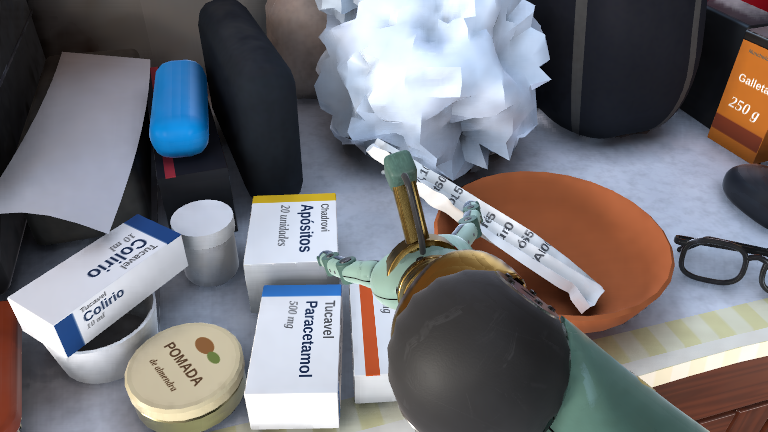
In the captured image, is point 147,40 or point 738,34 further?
point 147,40

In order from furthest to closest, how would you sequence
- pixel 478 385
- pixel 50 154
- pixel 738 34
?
1. pixel 738 34
2. pixel 50 154
3. pixel 478 385

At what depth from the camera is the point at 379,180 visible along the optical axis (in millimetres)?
686

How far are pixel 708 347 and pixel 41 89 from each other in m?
0.69

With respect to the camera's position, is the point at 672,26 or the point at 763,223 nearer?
the point at 763,223

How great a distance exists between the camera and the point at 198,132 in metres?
0.56

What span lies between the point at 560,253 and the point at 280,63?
301mm

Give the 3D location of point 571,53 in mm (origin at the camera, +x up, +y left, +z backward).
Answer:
(182, -210, -697)

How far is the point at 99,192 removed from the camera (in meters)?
0.50

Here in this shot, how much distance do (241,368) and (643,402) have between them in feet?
0.98

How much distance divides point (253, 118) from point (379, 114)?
120 millimetres

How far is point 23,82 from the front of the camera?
2.203ft

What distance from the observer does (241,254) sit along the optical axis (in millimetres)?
583

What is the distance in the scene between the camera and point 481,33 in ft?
1.94

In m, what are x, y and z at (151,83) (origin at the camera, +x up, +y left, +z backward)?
(0.150, 0.262, -0.702)

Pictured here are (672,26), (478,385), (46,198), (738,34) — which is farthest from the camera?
(738,34)

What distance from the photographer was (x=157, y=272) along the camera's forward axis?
47.9cm

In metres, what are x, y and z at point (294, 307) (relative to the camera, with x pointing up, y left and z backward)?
(-0.070, 0.068, -0.473)

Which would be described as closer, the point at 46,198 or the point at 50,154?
the point at 46,198

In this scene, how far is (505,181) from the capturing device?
606 mm

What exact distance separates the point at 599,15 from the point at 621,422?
555 millimetres

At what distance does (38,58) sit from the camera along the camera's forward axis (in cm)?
74.9

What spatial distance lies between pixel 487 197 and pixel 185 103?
0.30m
